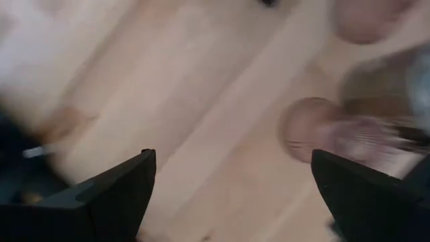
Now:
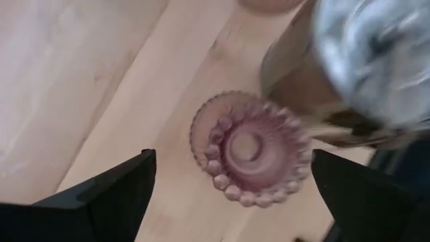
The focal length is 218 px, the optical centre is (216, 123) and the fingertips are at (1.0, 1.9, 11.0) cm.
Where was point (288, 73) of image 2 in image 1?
[377, 97]
